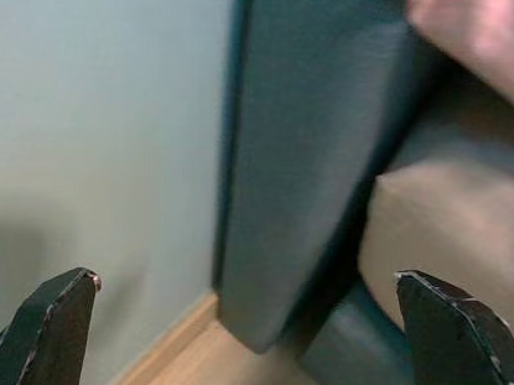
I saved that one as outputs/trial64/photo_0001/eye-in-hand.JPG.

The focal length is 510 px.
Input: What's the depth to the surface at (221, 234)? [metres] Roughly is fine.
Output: About 0.63 m
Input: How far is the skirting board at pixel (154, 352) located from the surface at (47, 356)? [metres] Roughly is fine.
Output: About 0.65 m
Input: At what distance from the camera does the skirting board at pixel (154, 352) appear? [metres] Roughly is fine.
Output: About 0.69 m
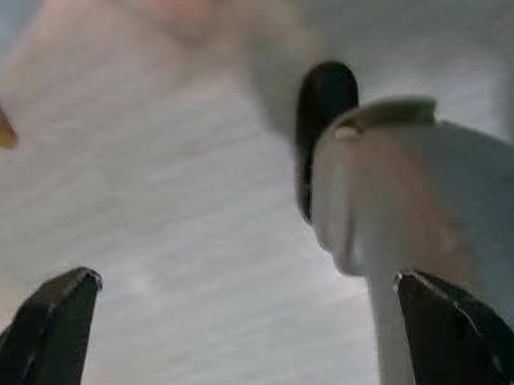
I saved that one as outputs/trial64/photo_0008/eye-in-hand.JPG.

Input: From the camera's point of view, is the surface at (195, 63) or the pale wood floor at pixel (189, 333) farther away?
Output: The pale wood floor at pixel (189, 333)
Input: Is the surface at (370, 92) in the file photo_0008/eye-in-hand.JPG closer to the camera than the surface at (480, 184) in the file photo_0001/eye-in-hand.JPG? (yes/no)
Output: No
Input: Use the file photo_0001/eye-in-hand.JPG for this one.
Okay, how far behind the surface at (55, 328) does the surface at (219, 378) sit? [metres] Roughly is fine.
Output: About 0.61 m
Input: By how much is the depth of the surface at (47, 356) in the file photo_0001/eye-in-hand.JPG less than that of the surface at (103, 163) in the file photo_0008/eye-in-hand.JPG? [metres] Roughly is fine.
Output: 0.52 m
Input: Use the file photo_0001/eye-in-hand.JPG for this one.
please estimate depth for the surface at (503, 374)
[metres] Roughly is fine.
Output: About 0.08 m
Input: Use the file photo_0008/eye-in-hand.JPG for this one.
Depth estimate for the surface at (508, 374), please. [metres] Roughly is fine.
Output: About 0.07 m
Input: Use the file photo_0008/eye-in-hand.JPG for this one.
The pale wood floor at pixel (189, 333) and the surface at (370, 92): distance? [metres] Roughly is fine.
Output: About 0.38 m
